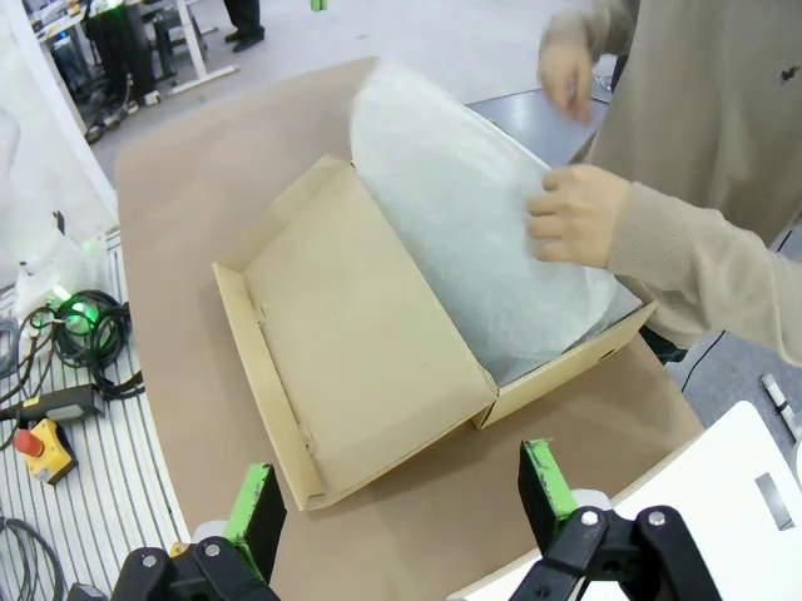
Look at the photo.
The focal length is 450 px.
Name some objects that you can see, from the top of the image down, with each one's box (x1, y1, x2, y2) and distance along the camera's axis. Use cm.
- open cardboard box: [214, 158, 654, 510]; 45.7 cm
- coiled black cable: [53, 290, 144, 401]; 65.3 cm
- white marker: [761, 373, 802, 442]; 115.6 cm

